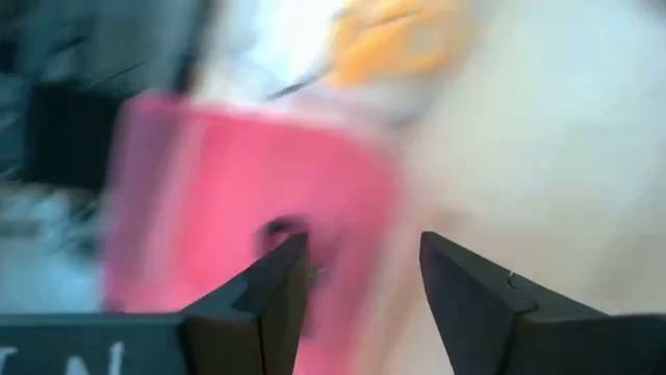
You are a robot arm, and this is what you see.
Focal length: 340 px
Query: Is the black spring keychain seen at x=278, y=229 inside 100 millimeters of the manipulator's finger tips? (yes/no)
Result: No
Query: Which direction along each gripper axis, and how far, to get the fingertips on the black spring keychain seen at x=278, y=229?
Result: Left by 59 millimeters / down by 71 millimeters / forward by 156 millimeters
